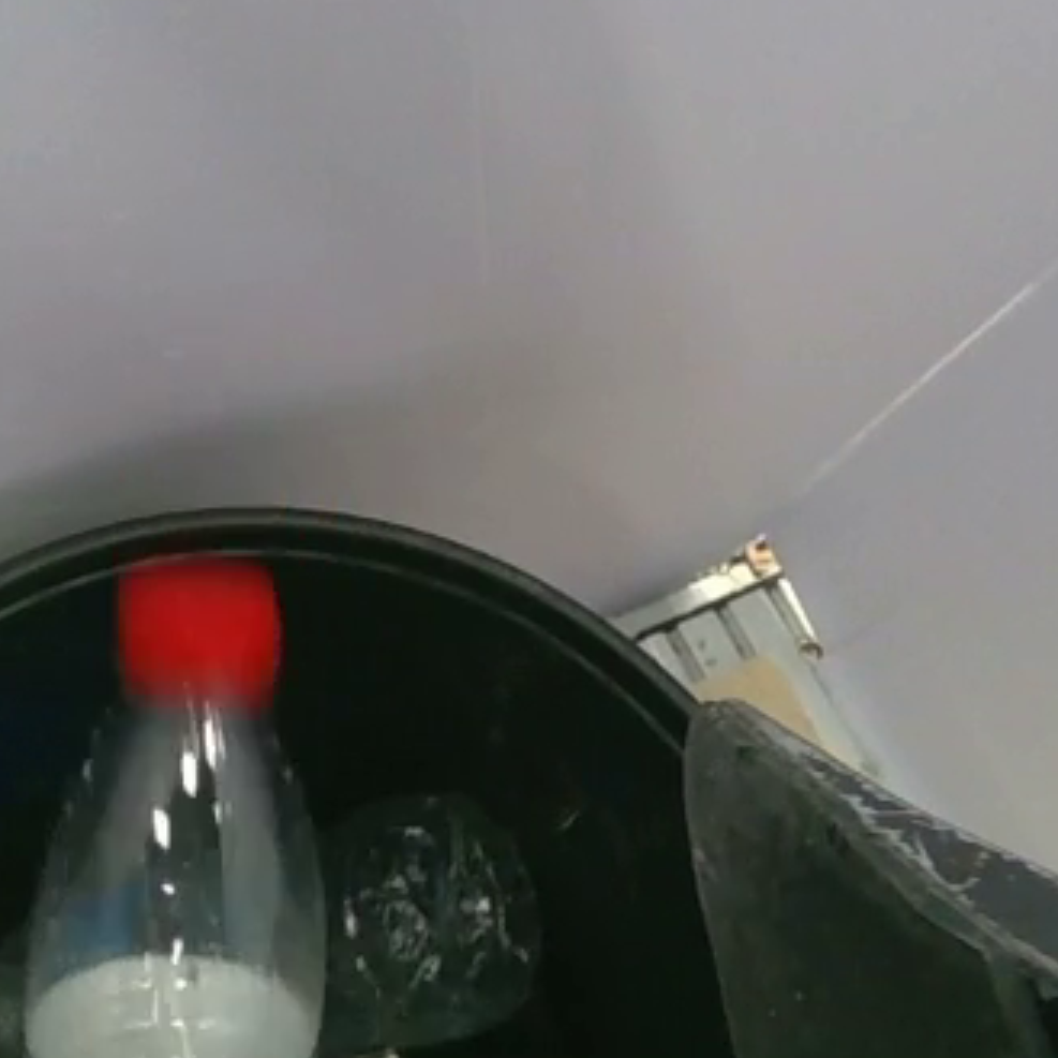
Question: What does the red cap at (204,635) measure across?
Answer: Approximately 3.2 cm.

